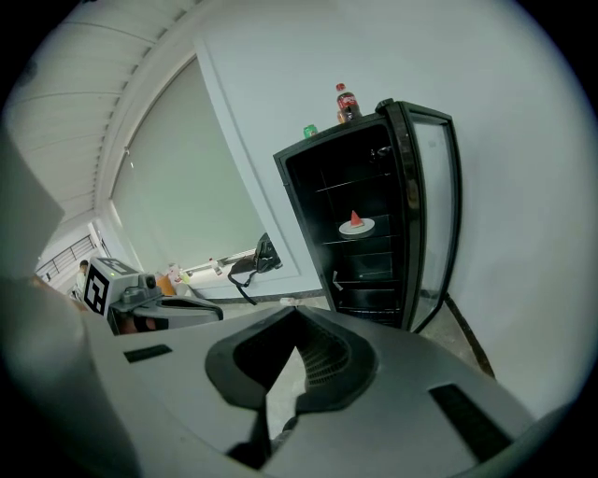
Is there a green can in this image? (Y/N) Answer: Y
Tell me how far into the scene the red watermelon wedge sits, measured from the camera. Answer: 23.1 inches
